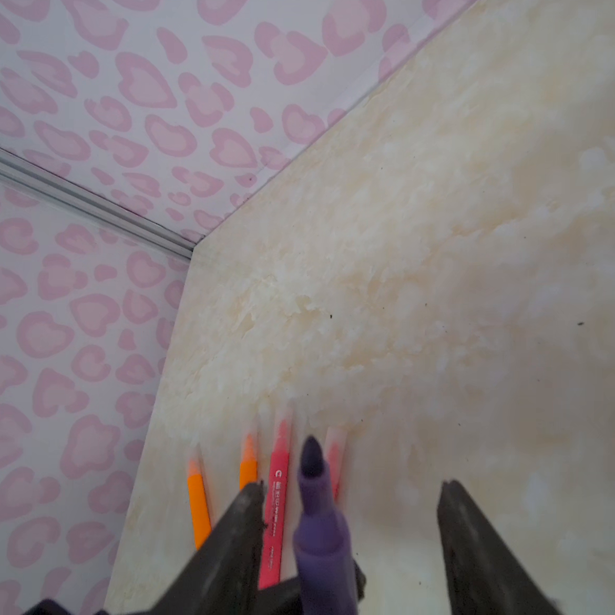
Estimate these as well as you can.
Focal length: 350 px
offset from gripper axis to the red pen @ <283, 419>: left 5.8 centimeters, down 15.4 centimeters
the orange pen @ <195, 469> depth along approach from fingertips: 22.4 centimeters
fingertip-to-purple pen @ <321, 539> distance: 1.2 centimeters
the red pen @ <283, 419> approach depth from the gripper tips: 18.8 centimeters
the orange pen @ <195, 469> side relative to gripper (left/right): left
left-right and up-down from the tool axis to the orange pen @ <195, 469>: left 17.4 centimeters, down 25.9 centimeters
